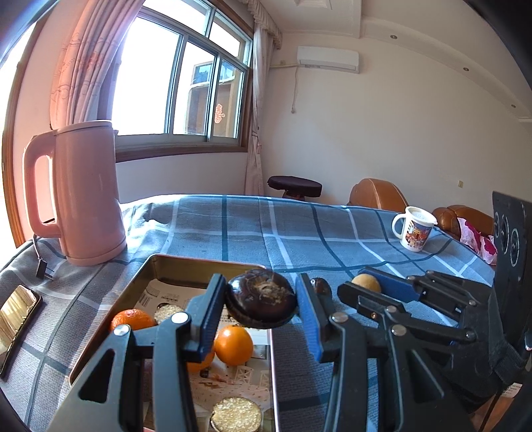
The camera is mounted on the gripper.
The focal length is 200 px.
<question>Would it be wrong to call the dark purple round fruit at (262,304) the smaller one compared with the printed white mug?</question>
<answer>no</answer>
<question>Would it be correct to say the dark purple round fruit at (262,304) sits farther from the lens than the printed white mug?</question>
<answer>no</answer>
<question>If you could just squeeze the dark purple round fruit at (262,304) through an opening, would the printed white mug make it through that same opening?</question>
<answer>no</answer>
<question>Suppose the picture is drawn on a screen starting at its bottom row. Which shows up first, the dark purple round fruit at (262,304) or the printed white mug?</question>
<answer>the dark purple round fruit</answer>
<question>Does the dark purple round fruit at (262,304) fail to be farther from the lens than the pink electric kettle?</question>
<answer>yes</answer>
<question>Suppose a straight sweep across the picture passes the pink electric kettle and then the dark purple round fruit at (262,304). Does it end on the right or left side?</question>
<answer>right</answer>
